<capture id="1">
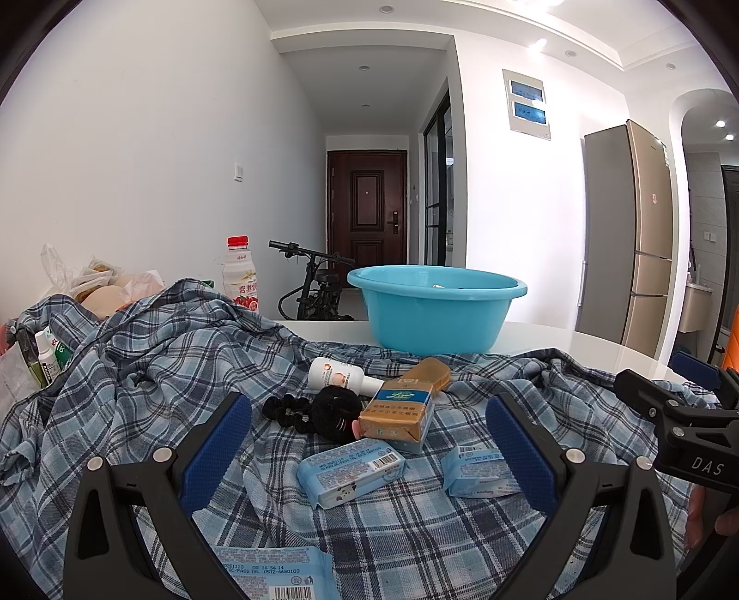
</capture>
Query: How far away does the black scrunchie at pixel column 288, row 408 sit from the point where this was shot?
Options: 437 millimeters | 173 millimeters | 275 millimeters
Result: 275 millimeters
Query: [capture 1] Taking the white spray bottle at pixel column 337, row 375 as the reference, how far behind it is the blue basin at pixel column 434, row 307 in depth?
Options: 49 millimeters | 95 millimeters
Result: 49 millimeters
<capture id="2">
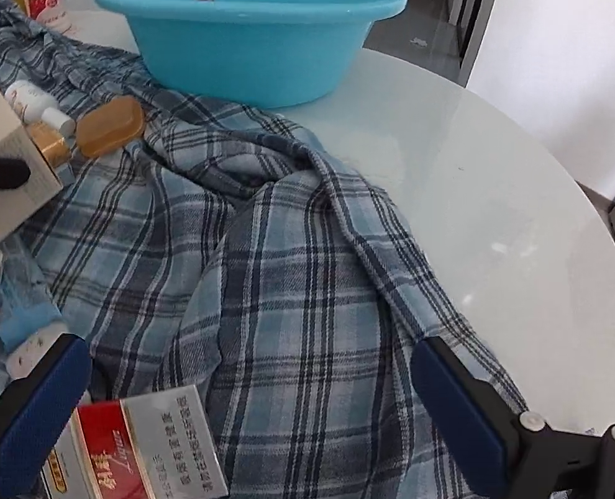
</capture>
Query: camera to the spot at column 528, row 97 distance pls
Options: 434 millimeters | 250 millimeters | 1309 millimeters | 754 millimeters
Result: 1309 millimeters
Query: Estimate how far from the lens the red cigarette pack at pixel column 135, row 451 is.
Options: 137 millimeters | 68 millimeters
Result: 137 millimeters
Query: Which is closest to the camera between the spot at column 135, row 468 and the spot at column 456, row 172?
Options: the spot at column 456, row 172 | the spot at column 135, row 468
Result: the spot at column 135, row 468
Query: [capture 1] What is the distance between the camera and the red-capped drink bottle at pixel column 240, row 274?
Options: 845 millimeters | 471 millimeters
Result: 471 millimeters
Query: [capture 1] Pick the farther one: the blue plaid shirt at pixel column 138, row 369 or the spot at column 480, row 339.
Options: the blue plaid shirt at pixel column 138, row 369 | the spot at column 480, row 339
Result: the spot at column 480, row 339
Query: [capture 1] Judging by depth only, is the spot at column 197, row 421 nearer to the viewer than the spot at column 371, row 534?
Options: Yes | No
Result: No
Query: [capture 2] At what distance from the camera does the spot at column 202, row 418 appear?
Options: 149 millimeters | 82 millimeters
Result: 149 millimeters
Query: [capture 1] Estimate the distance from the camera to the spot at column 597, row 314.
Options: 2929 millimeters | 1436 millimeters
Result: 1436 millimeters
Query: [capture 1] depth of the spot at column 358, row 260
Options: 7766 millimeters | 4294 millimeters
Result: 4294 millimeters
